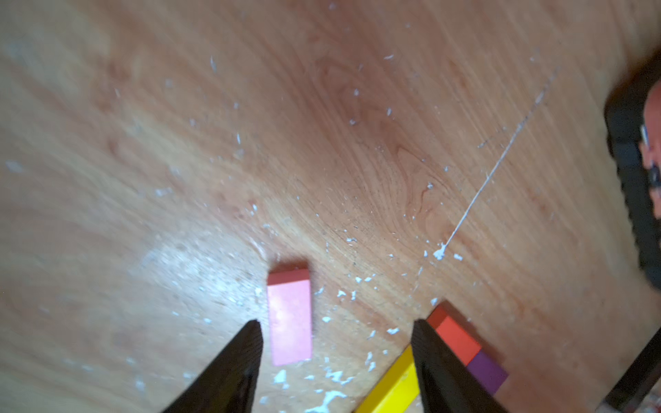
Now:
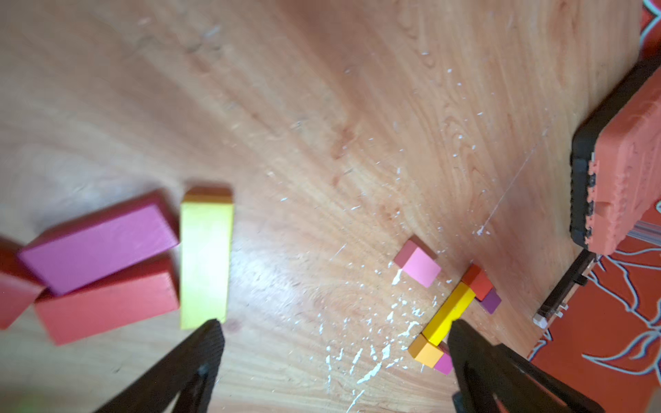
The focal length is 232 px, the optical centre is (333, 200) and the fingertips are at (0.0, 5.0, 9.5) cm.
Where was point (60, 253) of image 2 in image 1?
out of view
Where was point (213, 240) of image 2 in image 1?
out of view
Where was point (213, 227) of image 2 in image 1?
out of view
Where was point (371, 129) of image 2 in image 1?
[165, 67]
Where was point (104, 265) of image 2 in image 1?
out of view
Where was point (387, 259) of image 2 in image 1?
[253, 282]
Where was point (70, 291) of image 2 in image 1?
out of view
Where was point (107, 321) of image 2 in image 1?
out of view
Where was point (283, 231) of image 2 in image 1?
[24, 217]
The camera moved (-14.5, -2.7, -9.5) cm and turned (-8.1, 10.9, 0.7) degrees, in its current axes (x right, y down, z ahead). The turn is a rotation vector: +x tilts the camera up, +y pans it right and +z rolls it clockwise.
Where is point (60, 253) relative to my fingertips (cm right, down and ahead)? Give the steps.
Same point in image 1: out of view, so can't triangulate
Depth ≈ 11.9 cm
Right of the camera ≈ -14.1 cm
Down from the camera ≈ 2.6 cm
Offset = (right, down, depth) - fingertips = (-14.1, 2.6, 11.9) - (0.0, 5.0, 9.5) = (-14.1, -2.4, 2.4) cm
Between the fingers? no
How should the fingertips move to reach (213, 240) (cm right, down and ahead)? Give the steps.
Same point in image 1: out of view, so can't triangulate
Depth ≈ 15.1 cm
Right of the camera = (x - centre x) · depth / focal length = (213 - 333) · 15.1 / 232 = -7.8 cm
Down from the camera = (y - centre y) · depth / focal length = (240 - 200) · 15.1 / 232 = 2.6 cm
Offset = (right, down, depth) - fingertips = (-7.8, 2.6, 15.1) - (0.0, 5.0, 9.5) = (-7.8, -2.4, 5.6) cm
Between the fingers? no
